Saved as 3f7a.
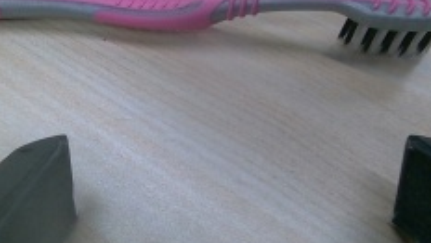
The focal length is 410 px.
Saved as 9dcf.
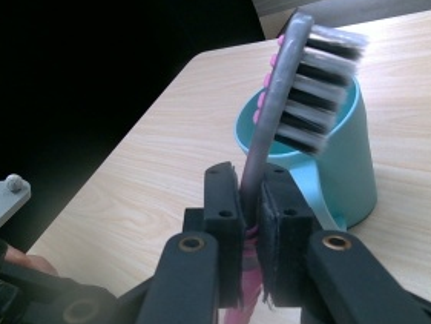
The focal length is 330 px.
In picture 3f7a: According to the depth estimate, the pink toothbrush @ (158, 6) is 12.5 cm from the camera.
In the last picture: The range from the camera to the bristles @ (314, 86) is 8.3 cm.
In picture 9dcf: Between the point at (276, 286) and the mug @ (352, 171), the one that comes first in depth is the point at (276, 286).
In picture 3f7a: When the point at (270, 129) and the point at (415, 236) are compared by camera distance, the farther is the point at (270, 129).
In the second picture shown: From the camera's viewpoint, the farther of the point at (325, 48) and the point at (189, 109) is the point at (189, 109).
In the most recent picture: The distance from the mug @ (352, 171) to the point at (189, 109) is 34.8 cm.
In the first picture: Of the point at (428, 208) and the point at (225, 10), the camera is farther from the point at (225, 10).
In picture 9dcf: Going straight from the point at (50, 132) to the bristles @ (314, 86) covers 103.2 cm.
